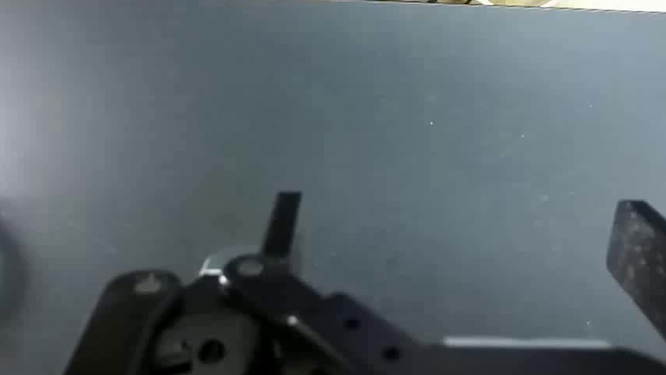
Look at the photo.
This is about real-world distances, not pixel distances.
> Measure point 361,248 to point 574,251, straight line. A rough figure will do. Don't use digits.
Twenty-three centimetres.
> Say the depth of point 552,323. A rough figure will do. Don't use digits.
Sixty-four centimetres.
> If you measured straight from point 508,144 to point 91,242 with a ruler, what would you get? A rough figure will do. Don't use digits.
Fifty centimetres.
